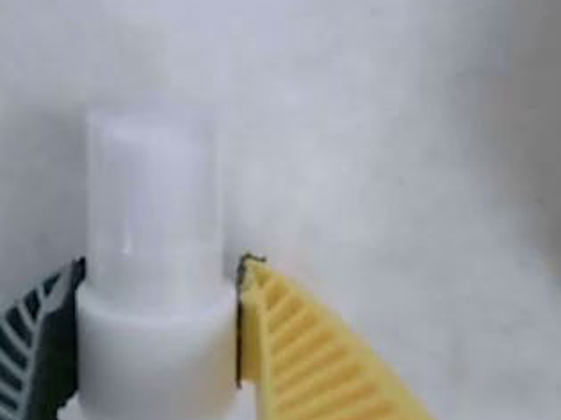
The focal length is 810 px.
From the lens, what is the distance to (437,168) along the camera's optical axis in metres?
0.134

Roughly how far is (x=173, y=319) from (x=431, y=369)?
0.182 ft

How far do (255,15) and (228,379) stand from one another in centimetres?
5.3

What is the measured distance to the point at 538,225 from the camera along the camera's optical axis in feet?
0.461

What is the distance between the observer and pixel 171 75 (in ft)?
0.396

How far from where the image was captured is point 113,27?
11.6 centimetres

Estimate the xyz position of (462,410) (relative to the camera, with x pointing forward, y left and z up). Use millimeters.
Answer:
(151, -31, -35)

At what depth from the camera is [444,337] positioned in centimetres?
14.4

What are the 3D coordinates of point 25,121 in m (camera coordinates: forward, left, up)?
(0.118, 0.038, 0.013)

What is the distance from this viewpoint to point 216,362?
113 millimetres

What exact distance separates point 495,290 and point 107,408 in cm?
6.8

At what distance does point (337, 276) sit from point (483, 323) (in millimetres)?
27

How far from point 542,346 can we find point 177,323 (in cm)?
7.0

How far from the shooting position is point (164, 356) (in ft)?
0.357

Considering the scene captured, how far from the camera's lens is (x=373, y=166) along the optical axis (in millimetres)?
132

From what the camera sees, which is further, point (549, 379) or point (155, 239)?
point (549, 379)

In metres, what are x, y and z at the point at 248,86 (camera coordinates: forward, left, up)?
(0.124, 0.005, 0.019)

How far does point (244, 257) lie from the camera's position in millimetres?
132

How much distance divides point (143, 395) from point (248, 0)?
0.193ft
